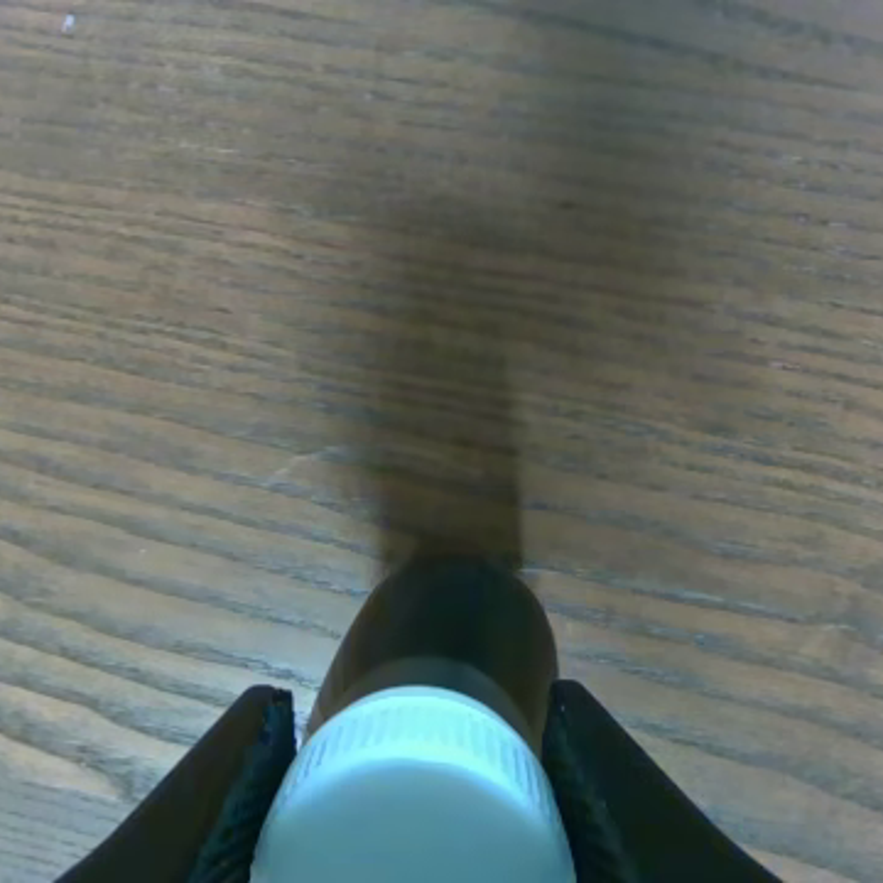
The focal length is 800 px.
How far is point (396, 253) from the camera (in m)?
0.19
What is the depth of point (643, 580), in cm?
17.8
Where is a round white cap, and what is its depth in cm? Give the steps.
Position in the image: (415, 800)
Edges: (283, 784), (548, 784)
Span in pixels = 548 - 283 = 265 px
Actual span ~ 2.3 cm
Depth = focal length * actual span / span in pixels = 800 * 2.3 / 265 = 6.9 cm
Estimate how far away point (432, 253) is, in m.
0.19
